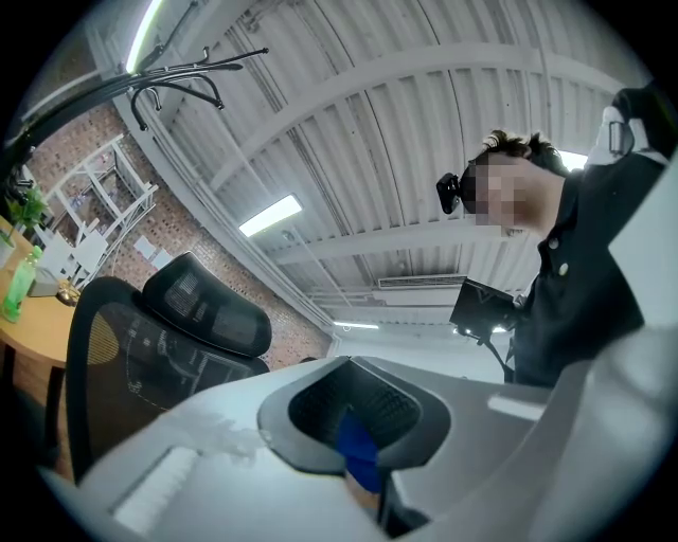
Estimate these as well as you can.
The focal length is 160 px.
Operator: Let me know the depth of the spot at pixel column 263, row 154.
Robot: about 164.9 centimeters
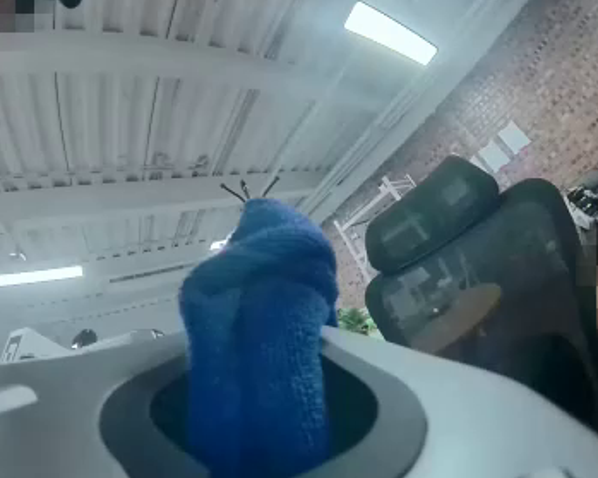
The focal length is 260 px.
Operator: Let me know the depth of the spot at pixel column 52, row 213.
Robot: about 187.0 centimeters
